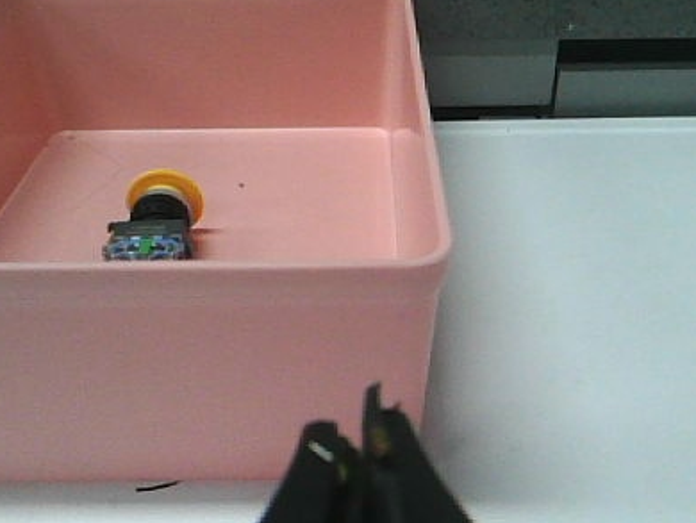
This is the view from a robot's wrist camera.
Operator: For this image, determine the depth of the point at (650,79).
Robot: That's 57.9 cm.
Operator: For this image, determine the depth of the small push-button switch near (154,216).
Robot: That's 42.3 cm.
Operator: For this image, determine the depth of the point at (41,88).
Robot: That's 54.9 cm.
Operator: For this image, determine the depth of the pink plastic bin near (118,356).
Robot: That's 28.3 cm.
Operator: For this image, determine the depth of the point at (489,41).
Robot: That's 56.2 cm.
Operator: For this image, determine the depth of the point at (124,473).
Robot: That's 31.9 cm.
